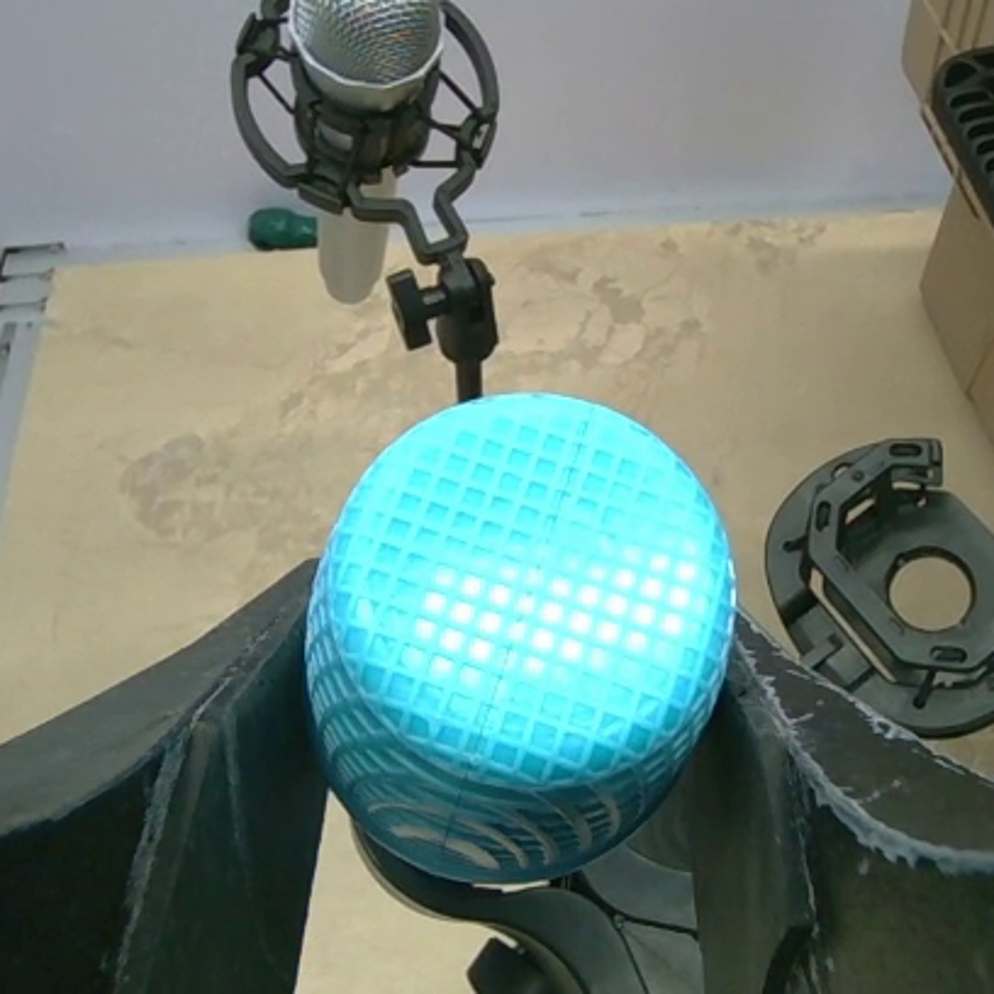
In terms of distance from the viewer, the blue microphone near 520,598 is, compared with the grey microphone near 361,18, closer.
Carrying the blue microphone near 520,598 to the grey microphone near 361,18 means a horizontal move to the left in the frame.
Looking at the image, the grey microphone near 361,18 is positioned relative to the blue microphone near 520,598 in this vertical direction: up.
